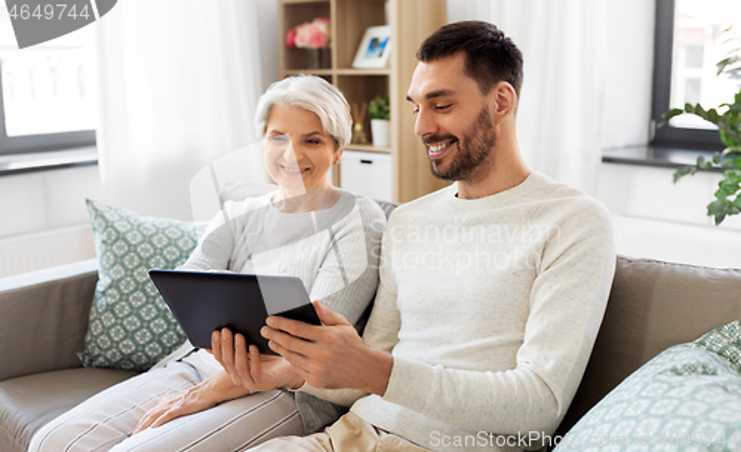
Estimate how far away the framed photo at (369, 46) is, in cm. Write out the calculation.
Opposite edges: (371, 27), (371, 68)
Real span: about 20.3 cm
Apparent span = 68 - 27 = 41 px
Focal length: about 660 px
Depth = focal length * real span / apparent span = 660 * 20.3 / 41 = 326.8 cm
